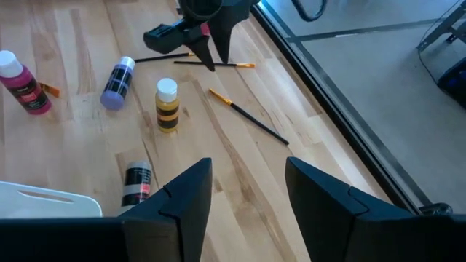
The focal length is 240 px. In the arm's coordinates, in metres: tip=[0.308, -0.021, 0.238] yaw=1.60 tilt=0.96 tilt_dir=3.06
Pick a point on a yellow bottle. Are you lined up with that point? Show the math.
Yellow bottle: at (167, 105)
Going straight down, the gripper lands at: (210, 245)
Offset right in the image ≈ -0.076 m
Offset up in the image ≈ 0.167 m
Image right, in the arm's axes = (cos(yaw), sin(yaw)) = (cos(1.60), sin(1.60)) = (-0.029, 1.000)
Image up, in the arm's axes = (-sin(yaw), cos(yaw)) = (-1.000, -0.029)
Move = offset right * image right + offset up * image up = -0.076 * (-0.029, 1.000) + 0.167 * (-1.000, -0.029) = (-0.165, -0.081) m
Target = tip + move = (0.308, -0.021) + (-0.165, -0.081) = (0.143, -0.102) m
Length of the move = sqrt((-0.165)^2 + (-0.081)^2) = 0.184 m
Lined up (within 0.02 m)? 0.184 >= 0.02, so no
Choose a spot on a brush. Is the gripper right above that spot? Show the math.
Brush: at (247, 116)
Going straight down, the gripper lands at: (210, 245)
Offset right in the image ≈ 0.056 m
Offset up in the image ≈ 0.219 m
Image right, in the arm's axes = (cos(yaw), sin(yaw)) = (cos(1.60), sin(1.60)) = (-0.029, 1.000)
Image up, in the arm's axes = (-sin(yaw), cos(yaw)) = (-1.000, -0.029)
Move = offset right * image right + offset up * image up = 0.056 * (-0.029, 1.000) + 0.219 * (-1.000, -0.029) = (-0.221, 0.050) m
Target = tip + move = (0.308, -0.021) + (-0.221, 0.050) = (0.087, 0.029) m
Length of the move = sqrt((-0.221)^2 + 0.050^2) = 0.227 m
Lined up (within 0.02 m)? 0.227 >= 0.02, so no
